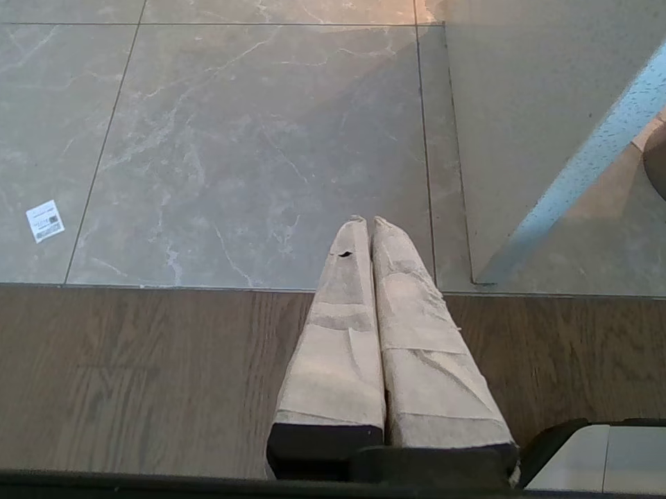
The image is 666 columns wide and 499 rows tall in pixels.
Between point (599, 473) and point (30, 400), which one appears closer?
point (599, 473)

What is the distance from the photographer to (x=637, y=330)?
0.712 m

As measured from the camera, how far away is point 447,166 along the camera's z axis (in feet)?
2.753

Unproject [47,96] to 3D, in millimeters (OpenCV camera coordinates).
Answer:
(-585, -313, 908)

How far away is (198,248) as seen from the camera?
765 mm

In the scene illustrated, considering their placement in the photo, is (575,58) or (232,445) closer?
(575,58)

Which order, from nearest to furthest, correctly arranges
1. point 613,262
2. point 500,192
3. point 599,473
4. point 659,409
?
point 599,473, point 500,192, point 659,409, point 613,262

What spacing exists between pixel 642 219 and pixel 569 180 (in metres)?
0.447

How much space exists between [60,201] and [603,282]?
0.952 meters

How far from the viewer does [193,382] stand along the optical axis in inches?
26.51

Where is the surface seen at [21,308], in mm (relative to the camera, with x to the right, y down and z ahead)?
(-510, 97, 718)

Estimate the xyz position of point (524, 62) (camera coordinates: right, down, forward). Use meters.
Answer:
(0.230, -0.225, 0.549)

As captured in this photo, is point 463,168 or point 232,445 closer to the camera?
point 232,445

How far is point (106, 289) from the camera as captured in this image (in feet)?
2.401

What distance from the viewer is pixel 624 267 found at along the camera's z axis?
75.5 cm

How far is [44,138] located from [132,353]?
19.06 inches

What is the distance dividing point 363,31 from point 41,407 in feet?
3.063

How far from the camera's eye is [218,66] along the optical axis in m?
0.945

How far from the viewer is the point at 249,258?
759mm

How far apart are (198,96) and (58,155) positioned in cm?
28.9

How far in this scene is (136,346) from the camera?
0.694m

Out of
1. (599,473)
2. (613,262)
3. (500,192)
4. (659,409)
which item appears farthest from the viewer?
(613,262)

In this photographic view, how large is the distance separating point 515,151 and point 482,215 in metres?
0.146
